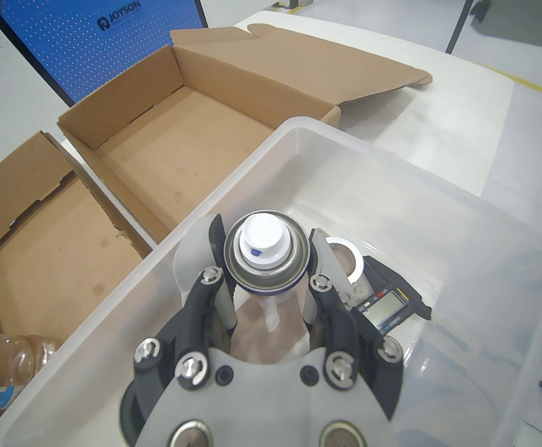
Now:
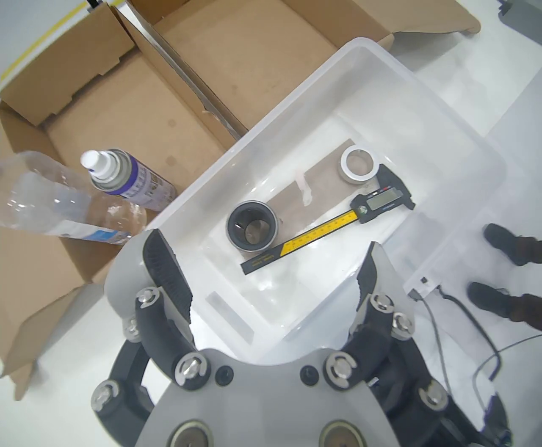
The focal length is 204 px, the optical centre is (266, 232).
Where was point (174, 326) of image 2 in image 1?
on the gripper
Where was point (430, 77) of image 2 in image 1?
[394, 140]
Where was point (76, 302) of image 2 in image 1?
out of view
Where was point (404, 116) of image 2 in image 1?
[375, 195]
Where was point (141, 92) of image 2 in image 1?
[77, 212]
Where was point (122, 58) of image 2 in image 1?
[62, 181]
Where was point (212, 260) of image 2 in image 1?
hidden
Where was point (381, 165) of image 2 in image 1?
[366, 257]
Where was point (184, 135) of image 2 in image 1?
[116, 256]
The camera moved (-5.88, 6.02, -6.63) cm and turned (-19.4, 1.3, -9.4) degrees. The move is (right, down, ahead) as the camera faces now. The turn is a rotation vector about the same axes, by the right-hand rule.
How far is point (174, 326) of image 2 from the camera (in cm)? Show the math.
Match in image 1: it moves with the camera, so can't triangulate
Depth by eye ~ 7.8 cm
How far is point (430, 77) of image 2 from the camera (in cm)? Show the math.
Match in image 1: (394, 140)
Lens distortion: too large to triangulate
Depth by eye ~ 28.3 cm
